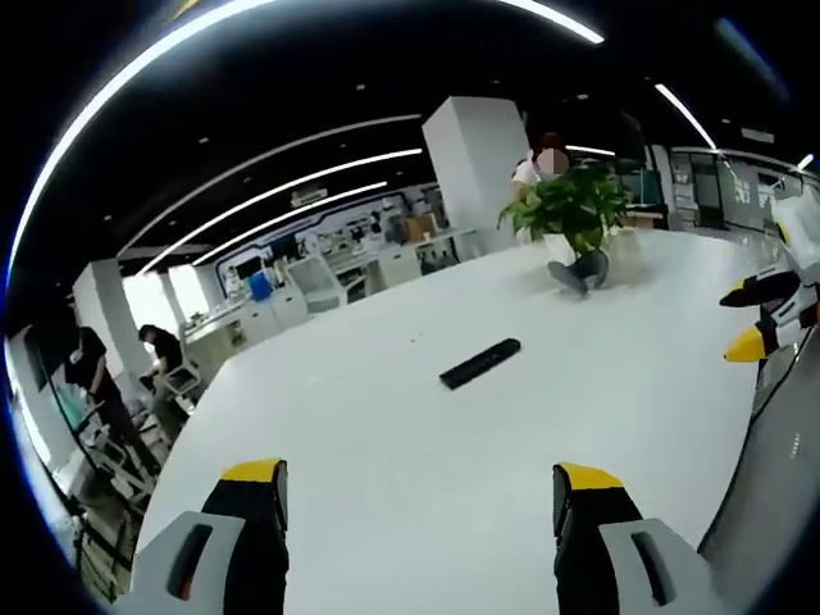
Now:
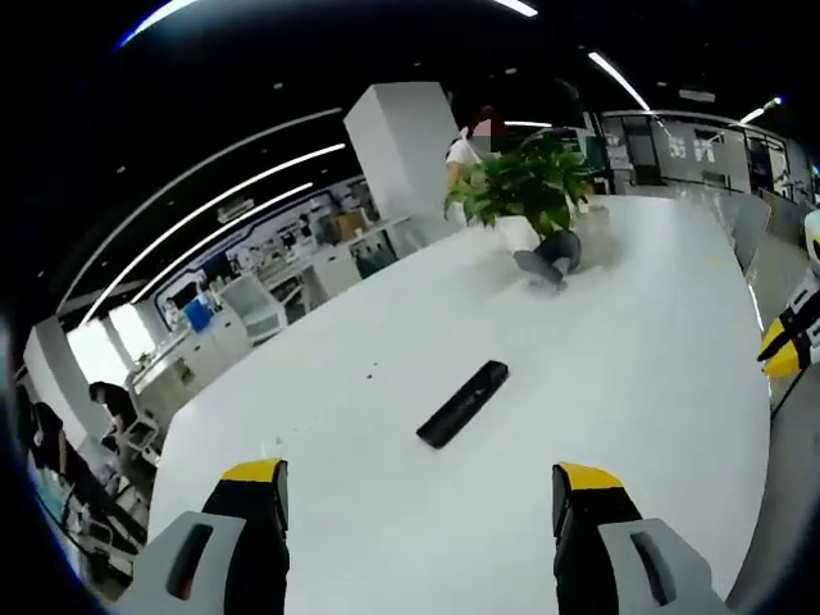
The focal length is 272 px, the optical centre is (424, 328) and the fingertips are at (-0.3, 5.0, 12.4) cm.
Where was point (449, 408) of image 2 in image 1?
[469, 364]
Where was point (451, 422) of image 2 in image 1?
[468, 372]
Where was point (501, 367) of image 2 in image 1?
[515, 342]
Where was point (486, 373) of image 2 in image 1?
[503, 345]
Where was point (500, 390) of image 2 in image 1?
[511, 358]
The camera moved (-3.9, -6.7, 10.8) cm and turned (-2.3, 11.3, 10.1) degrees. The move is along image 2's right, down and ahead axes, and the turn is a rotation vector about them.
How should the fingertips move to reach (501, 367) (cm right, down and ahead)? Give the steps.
In image 1: (515, 342)
Lens distortion: small
Corrected for the turn = (515, 342) rotated by (2.3, -11.3, -10.1) degrees = (459, 320)
Shift in y = 320 − 367 = -47 px
Pixels from centre = 320 − 328 = -8 px
Depth = (focal length × move down − pixels from centre × move ahead) / shift = (272 × (-6.7) − (-8) × 10.8) / (-47) = (-1822.4 − (-86.4)) / (-47) = -1736 / (-47) = 36.9 cm
Right of the camera ≈ 10.9 cm
Down from the camera ≈ 5.4 cm
From the fingertips = (right, down, depth) − fingertips = (10.9, 5.4, 36.9) − (-0.3, 5.0, 12.4) = (11.2, 0.4, 24.5) cm
Between the fingers? no
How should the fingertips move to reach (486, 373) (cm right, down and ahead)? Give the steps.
In image 1: (503, 345)
Lens distortion: small
Corrected for the turn = (503, 345) rotated by (2.3, -11.3, -10.1) degrees = (448, 325)
Shift in y = 325 − 373 = -48 px
Pixels from centre = 325 − 328 = -3 px
Depth = (focal length × move down − pixels from centre × move ahead) / shift = (272 × (-6.7) − (-3) × 10.8) / (-48) = (-1822.4 − (-32.4)) / (-48) = -1790 / (-48) = 37.3 cm
Right of the camera ≈ 8.8 cm
Down from the camera ≈ 6.3 cm
From the fingertips = (right, down, depth) − fingertips = (8.8, 6.3, 37.3) − (-0.3, 5.0, 12.4) = (9.1, 1.3, 24.9) cm
Between the fingers? no
